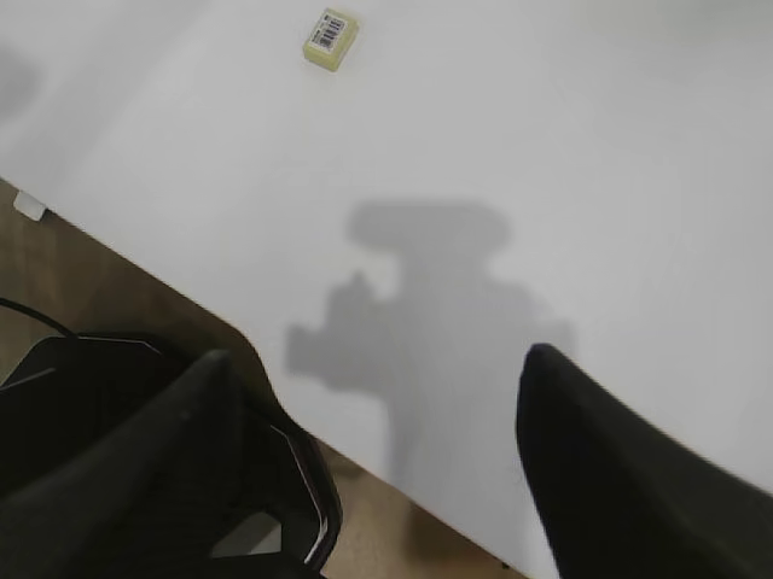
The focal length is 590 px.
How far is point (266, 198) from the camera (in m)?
0.334
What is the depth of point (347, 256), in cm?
32.4
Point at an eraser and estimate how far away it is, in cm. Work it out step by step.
Location: (329, 36)
Edge pixels: (312, 28), (348, 49)
Apparent size = sqrt((348 - 312)**2 + (49 - 28)**2) = 42 px
Real size ~ 2.3 cm
Depth = focal length * real size / apparent size = 590 * 2.3 / 42 = 32.3 cm
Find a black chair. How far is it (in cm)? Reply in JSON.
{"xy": [146, 458], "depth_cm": 7.9}
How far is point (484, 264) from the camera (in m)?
0.323
